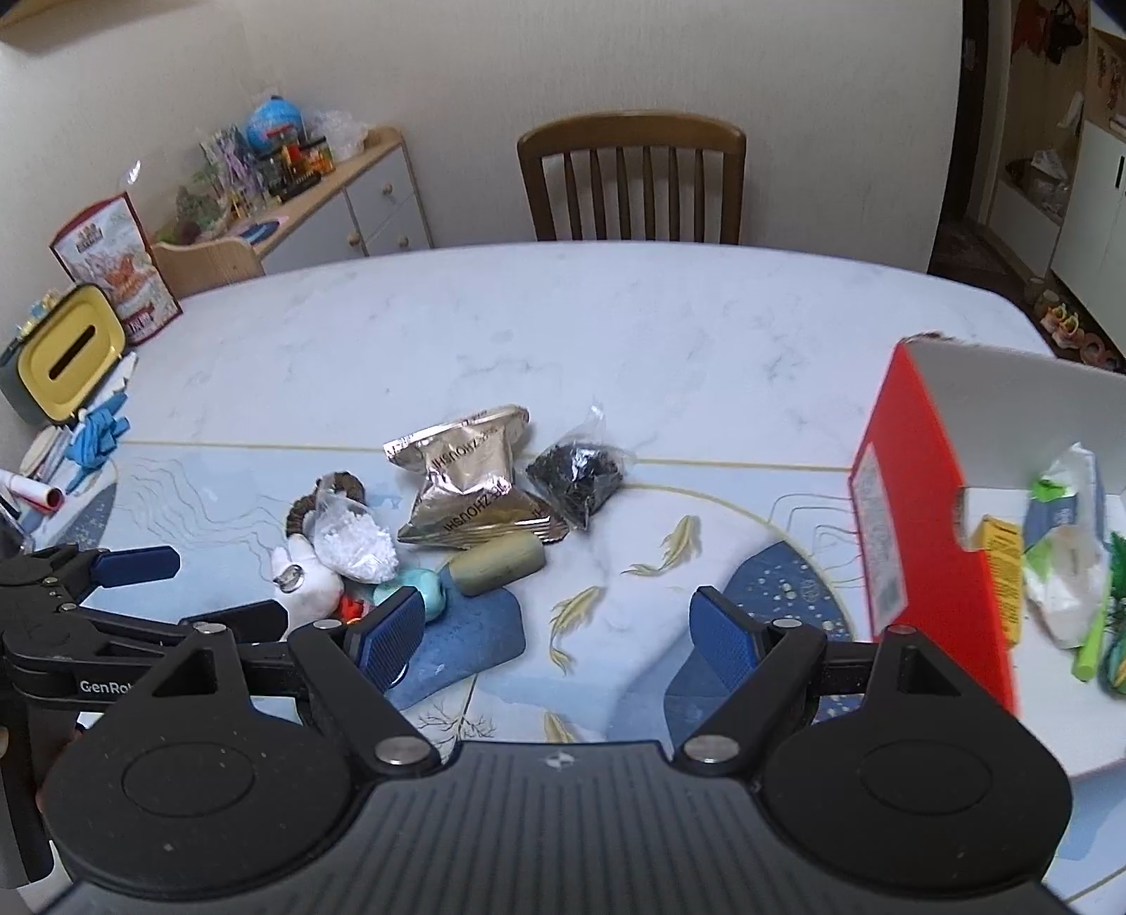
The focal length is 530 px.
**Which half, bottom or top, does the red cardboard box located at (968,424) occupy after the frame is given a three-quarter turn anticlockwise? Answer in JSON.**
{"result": "bottom"}

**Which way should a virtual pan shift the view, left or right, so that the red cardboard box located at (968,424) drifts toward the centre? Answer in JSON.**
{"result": "right"}

